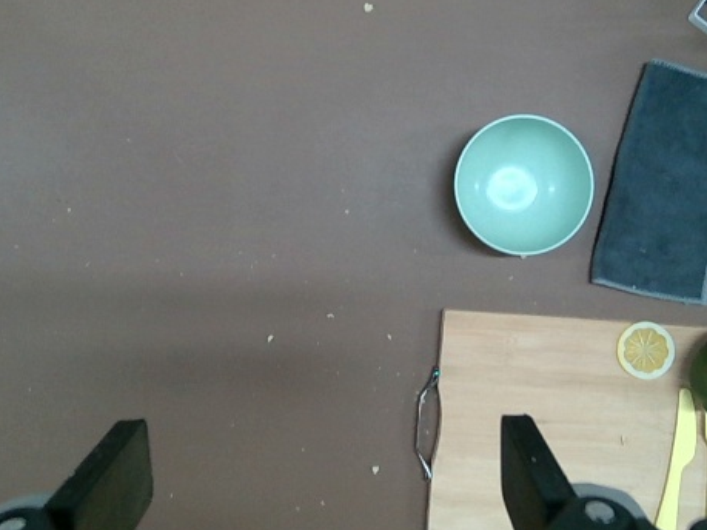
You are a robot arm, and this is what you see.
How far is the green bowl from me, looking through this camera?
60.4 cm
In three-dimensional space, how far apart are the green bowl at (522,187) and the cutting board at (550,368)?
18.7 cm
How far should the jaws open to grab the lemon slice?
6.0 cm
Is the width of the green bowl above 7 cm? Answer yes or no.
yes
